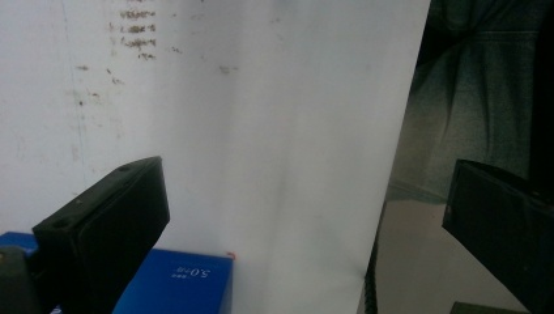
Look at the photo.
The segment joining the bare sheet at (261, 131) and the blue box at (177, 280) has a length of 6.2 in.
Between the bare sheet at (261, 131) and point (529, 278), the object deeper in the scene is the bare sheet at (261, 131).
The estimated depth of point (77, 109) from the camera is 10.2 in.
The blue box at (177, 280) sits 10.2 in from the camera.
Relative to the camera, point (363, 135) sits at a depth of 10.2 in.
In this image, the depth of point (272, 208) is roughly 11.1 in.
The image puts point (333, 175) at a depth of 10.7 in.
